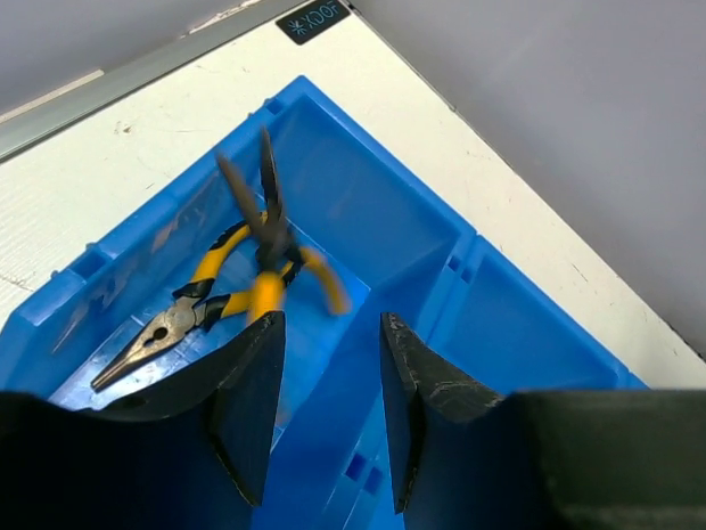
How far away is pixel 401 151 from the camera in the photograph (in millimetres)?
463

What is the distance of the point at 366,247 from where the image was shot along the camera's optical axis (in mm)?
338

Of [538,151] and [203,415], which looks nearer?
[203,415]

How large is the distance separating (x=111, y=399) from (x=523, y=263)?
40.6cm

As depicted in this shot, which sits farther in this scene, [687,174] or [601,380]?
[687,174]

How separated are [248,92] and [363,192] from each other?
17.2 centimetres

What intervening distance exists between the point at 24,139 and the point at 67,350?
0.555 ft

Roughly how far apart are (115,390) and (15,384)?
8.4cm

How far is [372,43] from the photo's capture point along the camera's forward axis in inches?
20.28

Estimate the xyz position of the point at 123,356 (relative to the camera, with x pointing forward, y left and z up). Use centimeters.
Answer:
(25.4, 13.3, -5.3)

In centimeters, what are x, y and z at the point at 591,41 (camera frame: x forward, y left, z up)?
(47.8, -25.4, 23.8)

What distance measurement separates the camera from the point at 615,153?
538 mm

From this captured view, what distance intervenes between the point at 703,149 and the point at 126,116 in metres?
0.579

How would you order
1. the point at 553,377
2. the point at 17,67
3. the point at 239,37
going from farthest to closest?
the point at 239,37 → the point at 553,377 → the point at 17,67

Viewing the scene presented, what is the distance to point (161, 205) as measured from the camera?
7.73 inches

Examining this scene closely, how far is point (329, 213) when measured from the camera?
1.086 ft

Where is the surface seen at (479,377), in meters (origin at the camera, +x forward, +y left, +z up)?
(0.388, -0.110, -0.098)

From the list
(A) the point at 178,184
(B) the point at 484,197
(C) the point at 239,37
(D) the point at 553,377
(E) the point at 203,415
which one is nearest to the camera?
(E) the point at 203,415

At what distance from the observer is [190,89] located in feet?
1.212

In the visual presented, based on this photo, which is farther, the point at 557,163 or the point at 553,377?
the point at 557,163

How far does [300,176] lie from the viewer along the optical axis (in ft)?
1.035

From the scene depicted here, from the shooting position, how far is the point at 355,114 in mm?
452

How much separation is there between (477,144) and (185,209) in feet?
1.347
